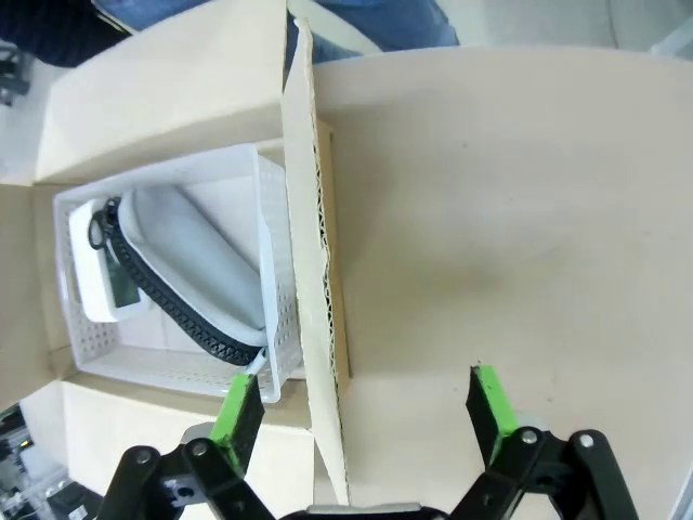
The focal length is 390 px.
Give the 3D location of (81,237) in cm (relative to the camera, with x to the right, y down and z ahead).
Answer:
(-26.4, -3.1, 32.4)

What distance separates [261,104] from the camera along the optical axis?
0.247 metres

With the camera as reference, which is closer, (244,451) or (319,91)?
(244,451)

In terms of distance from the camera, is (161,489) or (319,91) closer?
(161,489)

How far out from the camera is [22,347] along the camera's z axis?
33.4 centimetres

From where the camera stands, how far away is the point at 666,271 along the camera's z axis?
29.5cm

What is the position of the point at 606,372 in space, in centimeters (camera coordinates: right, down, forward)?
(25.7, 10.2, 31.9)

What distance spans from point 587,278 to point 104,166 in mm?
471

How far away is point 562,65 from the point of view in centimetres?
28.8

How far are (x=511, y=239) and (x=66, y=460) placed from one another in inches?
28.61

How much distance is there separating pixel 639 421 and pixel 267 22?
20.40 inches

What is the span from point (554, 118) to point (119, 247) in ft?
1.320

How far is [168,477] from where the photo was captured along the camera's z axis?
0.086 meters

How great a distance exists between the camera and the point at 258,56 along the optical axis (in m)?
0.245

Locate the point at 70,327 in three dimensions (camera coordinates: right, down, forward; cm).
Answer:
(-32.3, 6.8, 37.3)

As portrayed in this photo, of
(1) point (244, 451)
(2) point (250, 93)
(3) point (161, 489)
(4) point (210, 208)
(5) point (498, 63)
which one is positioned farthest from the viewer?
(4) point (210, 208)

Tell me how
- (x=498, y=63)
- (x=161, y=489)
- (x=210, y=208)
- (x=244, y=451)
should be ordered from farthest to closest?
(x=210, y=208) > (x=498, y=63) > (x=244, y=451) > (x=161, y=489)

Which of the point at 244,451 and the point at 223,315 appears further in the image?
the point at 223,315

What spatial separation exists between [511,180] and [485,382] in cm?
24.6

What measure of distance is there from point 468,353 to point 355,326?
0.351 feet

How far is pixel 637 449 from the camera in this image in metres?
0.321

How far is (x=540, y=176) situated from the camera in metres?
0.308

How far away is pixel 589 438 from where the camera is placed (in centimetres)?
8.5
